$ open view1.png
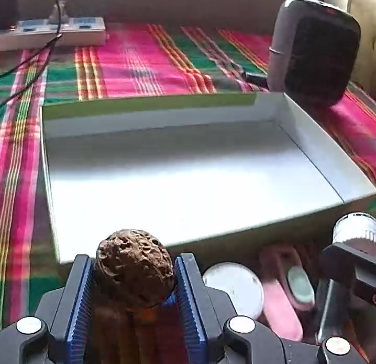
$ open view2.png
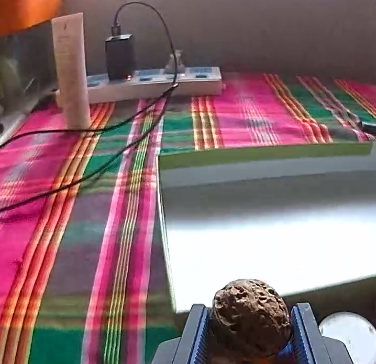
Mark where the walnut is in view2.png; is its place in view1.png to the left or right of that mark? Left
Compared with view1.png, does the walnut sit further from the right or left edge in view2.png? Left
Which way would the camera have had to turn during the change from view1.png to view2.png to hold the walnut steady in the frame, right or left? Right
